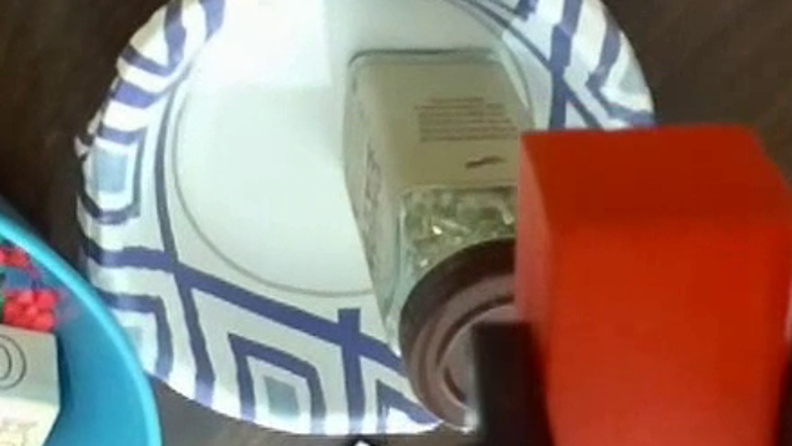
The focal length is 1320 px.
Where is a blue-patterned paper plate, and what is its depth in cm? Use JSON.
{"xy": [222, 248], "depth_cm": 37.8}
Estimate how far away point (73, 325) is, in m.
0.370
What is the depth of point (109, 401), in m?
0.356
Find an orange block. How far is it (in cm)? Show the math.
Location: (663, 212)
Endpoints: (544, 373), (782, 382)
Span in the image = sqrt((782 - 544)^2 + (382 - 373)^2) = 238 px
Real span: about 2.8 cm
Distance = focal length * real span / span in the image = 1320 * 2.8 / 238 = 15.5 cm
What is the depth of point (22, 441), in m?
0.360
